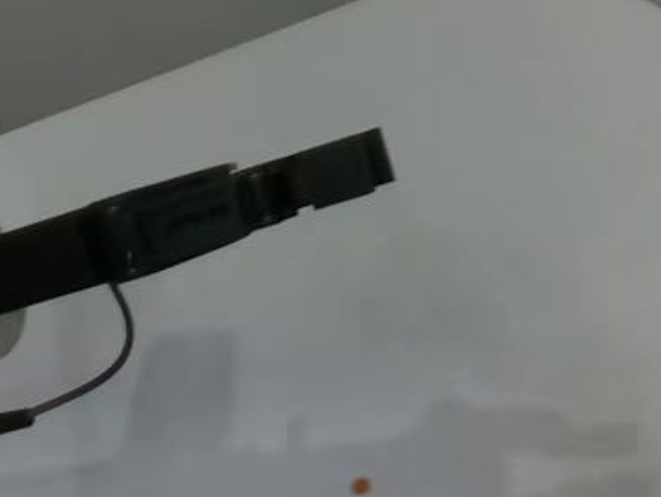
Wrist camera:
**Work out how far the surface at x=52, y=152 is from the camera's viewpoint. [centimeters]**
74

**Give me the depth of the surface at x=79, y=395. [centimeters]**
54

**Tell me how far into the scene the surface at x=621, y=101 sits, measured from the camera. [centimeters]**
62

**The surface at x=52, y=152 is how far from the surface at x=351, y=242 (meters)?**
0.26

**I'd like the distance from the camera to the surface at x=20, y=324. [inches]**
15

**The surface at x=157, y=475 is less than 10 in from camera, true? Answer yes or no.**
no

